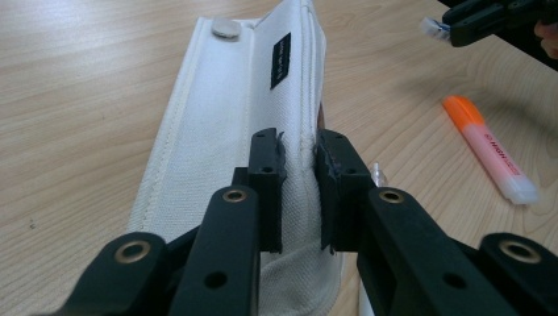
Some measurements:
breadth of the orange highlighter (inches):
0.9
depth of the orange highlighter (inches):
9.1
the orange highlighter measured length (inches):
4.9
